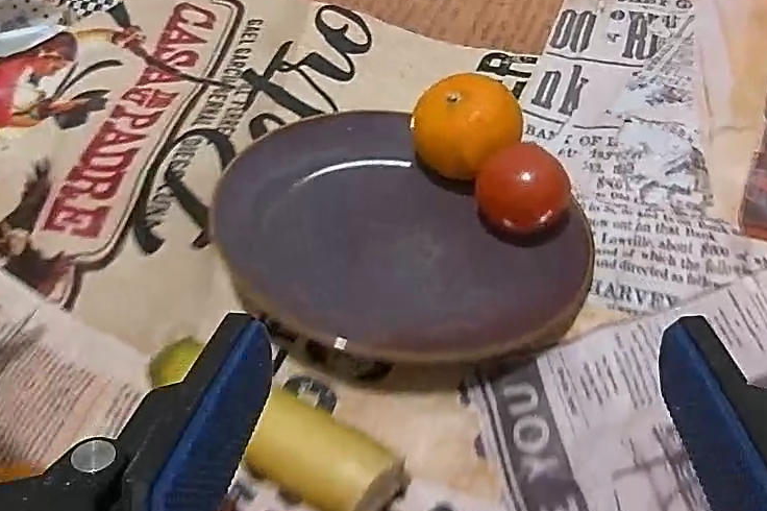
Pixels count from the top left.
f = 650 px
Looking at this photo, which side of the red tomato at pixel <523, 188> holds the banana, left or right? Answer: Left
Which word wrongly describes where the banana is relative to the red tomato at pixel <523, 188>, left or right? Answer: Right
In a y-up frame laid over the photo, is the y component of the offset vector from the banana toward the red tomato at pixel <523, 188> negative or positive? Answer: Positive
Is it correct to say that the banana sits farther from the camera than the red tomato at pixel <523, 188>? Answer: No
